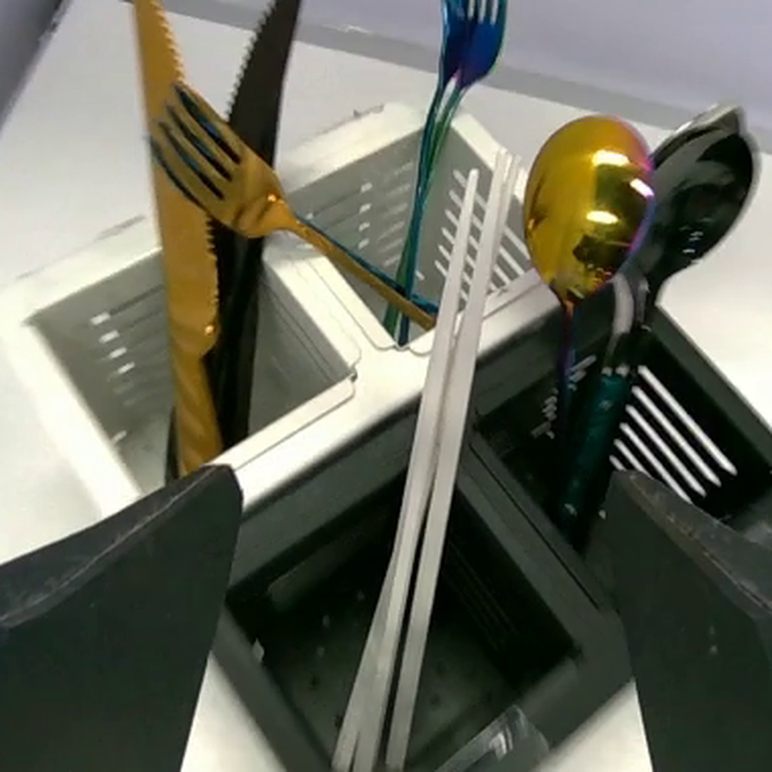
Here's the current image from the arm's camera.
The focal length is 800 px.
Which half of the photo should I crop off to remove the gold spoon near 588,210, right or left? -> right
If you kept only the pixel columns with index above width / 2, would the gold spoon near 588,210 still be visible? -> yes
